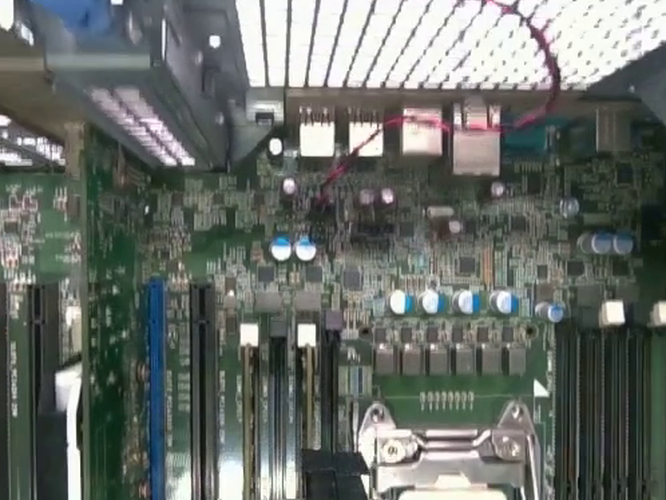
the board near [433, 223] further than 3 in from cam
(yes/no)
Yes.
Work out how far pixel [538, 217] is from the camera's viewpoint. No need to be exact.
9 in.
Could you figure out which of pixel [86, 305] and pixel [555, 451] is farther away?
Pixel [555, 451].
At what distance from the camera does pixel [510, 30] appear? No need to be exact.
5 in.
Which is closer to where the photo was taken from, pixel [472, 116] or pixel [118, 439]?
Pixel [118, 439].
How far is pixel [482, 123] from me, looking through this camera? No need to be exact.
7 in.
